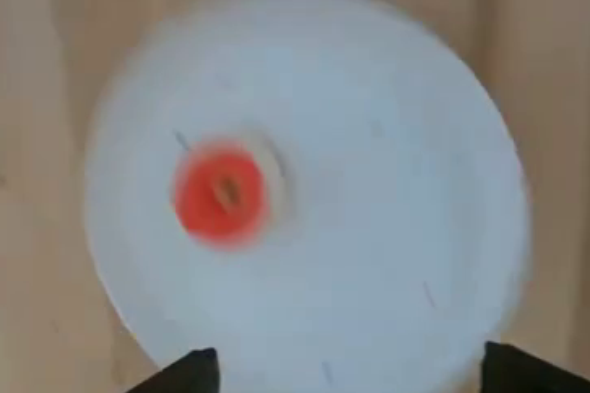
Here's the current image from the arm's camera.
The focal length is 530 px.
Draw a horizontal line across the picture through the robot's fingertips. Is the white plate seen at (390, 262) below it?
no

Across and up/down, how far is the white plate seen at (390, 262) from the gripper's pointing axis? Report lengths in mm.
right by 31, down by 23

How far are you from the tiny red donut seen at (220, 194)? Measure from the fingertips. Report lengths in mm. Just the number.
137

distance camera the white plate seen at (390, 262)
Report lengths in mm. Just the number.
235

